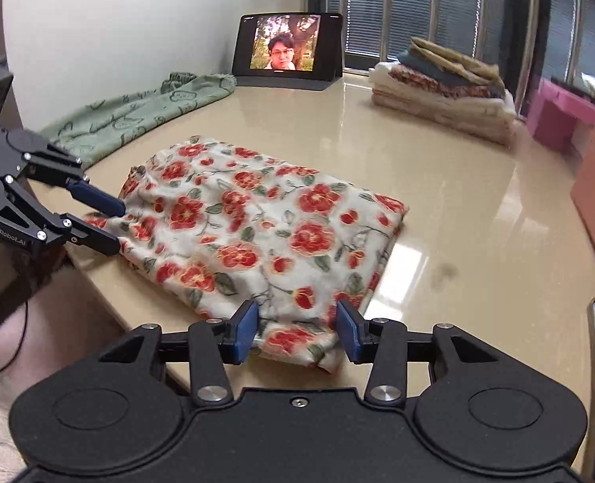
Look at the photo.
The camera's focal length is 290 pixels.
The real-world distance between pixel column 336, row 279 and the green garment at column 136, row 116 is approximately 50.0cm.
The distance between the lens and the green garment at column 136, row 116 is 45.7cm.
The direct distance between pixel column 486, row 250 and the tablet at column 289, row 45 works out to 69.0cm.
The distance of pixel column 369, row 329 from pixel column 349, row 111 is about 45.1cm.
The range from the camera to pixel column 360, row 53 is 75.8cm.
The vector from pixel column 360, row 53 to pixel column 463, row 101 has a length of 50.7cm.
